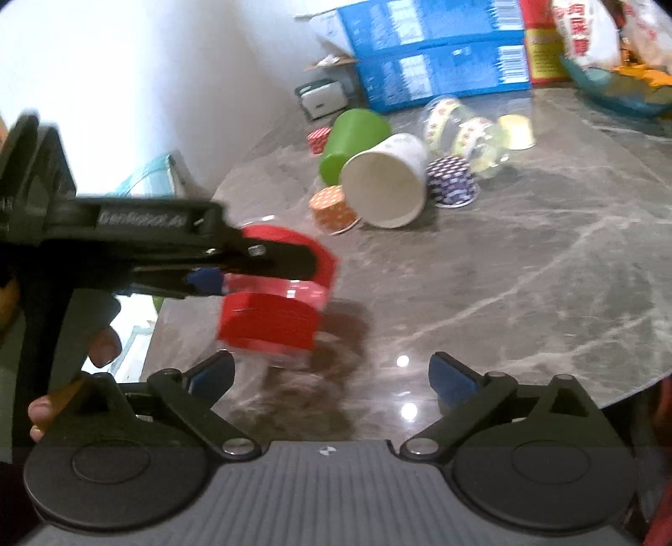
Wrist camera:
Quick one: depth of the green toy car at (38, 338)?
Not in the image.
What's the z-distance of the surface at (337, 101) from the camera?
21.6 in.
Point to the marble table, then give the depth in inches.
(525, 273), 7.1 in
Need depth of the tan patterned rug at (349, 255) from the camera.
Tan patterned rug not found.
